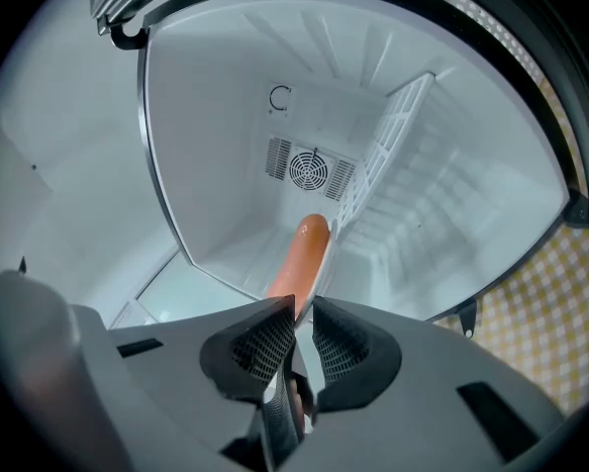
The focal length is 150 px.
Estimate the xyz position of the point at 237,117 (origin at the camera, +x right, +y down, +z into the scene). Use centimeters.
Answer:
(-10.3, -20.5, 21.8)

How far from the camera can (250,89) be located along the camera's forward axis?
0.650 feet

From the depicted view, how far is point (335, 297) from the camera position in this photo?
0.307 metres

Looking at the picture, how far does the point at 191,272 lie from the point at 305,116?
5.709 ft

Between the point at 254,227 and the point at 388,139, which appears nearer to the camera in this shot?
the point at 388,139

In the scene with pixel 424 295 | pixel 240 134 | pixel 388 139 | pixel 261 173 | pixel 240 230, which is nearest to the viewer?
pixel 388 139

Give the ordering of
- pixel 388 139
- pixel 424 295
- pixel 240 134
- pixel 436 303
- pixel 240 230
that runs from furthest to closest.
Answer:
pixel 240 230
pixel 240 134
pixel 424 295
pixel 436 303
pixel 388 139

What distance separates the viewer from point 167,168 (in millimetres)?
153

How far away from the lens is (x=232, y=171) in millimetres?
283

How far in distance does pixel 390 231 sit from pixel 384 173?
0.866 ft

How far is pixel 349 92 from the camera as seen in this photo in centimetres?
17.6

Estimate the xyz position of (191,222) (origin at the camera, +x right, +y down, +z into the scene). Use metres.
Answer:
(-0.178, -0.020, 0.239)

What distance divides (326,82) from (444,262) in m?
0.336

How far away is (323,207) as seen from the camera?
0.342 metres

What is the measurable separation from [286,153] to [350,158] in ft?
0.419

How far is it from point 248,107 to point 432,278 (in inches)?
16.88

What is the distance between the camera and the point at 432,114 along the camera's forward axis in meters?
0.146

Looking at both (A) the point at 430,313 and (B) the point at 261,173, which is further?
(B) the point at 261,173

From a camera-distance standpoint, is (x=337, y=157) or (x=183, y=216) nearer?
(x=183, y=216)

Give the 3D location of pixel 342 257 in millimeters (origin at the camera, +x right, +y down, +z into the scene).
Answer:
(124, 56, 382)

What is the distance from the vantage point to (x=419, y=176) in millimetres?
221

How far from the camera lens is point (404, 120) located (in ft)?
0.260

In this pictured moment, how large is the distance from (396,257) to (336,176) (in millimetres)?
219
